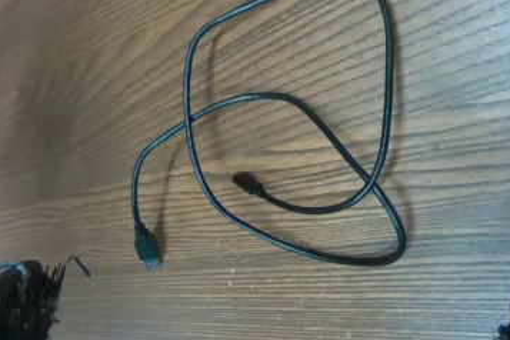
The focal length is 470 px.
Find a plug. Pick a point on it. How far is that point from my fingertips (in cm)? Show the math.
Where the fingertips would meet: at (289, 287), depth ~ 9.5 cm
Plug: at (146, 242), depth ~ 37.7 cm
Forward = object depth - fingertip depth = 37.7 - 9.5 = 28.2 cm
Right of the fingertips ~ -11.7 cm
Down from the fingertips ~ 6.7 cm
Straight-line distance = sqrt(forward**2 + right**2 + down**2) = sqrt(28.2**2 + (-11.7)**2 + 6.7**2) = 31.3 cm
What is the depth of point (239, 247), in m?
0.35
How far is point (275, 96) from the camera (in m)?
0.32
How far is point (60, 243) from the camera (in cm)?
46.0
